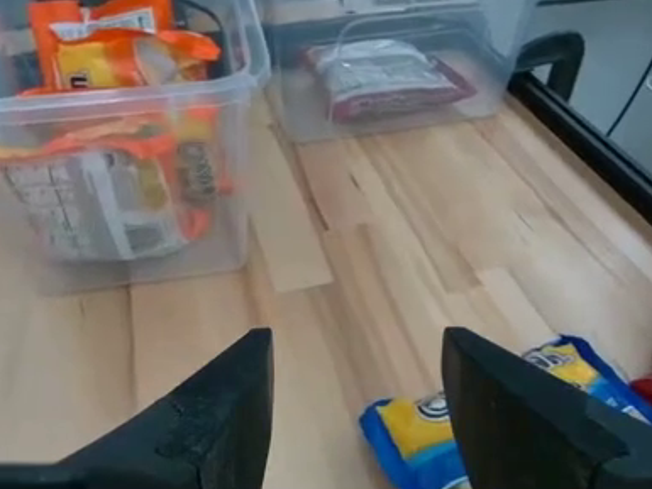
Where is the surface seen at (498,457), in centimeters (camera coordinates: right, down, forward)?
(2.6, 3.2, 8.3)

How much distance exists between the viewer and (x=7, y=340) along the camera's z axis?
0.329 meters

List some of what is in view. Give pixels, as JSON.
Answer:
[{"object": "blue-and-yellow packet", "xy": [461, 456]}]

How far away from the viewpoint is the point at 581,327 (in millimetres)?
352

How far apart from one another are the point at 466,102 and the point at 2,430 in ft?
1.462

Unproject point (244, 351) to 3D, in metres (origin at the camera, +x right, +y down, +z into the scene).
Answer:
(-0.014, 0.018, 0.092)

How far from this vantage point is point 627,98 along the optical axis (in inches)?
88.04

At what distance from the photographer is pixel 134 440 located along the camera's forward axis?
0.200 ft

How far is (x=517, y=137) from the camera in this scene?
509 millimetres

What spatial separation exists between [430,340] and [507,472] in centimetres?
26.5

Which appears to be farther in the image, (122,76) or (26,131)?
(122,76)

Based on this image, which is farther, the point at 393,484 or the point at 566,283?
the point at 566,283

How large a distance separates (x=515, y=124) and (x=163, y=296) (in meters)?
0.364

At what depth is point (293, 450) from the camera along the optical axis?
0.935 feet

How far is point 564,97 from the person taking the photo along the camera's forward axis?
1.976 feet

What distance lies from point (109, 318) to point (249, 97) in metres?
0.175

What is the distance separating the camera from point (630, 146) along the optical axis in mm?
1995

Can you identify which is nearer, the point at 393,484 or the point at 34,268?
the point at 393,484
